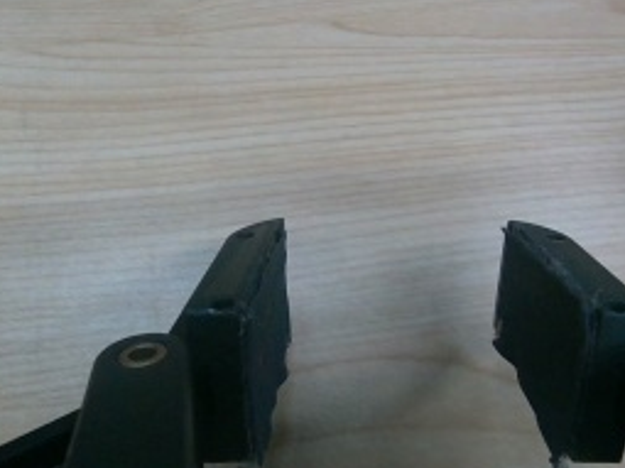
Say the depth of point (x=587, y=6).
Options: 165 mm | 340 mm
165 mm
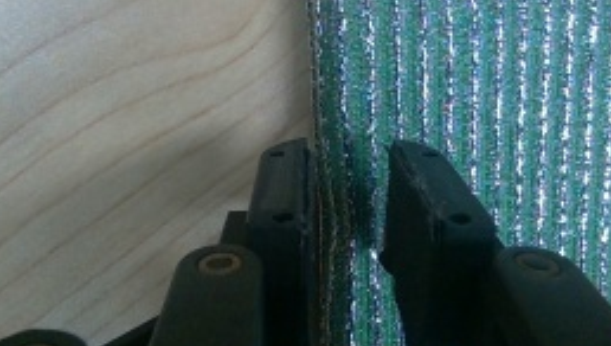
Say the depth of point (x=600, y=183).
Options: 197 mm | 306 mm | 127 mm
127 mm
